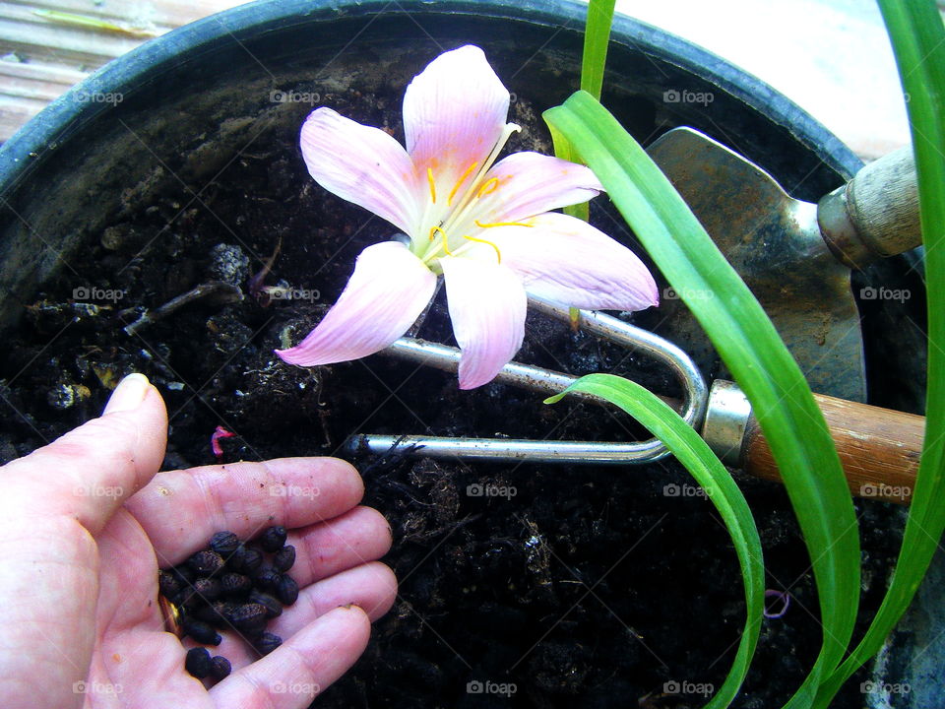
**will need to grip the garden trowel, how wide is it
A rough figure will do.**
88 millimeters.

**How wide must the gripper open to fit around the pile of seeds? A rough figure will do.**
34 millimeters.

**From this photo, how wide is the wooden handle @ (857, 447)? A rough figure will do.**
24 millimeters.

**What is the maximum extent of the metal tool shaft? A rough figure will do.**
104 millimeters.

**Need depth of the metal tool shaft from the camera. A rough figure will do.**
280 millimeters.

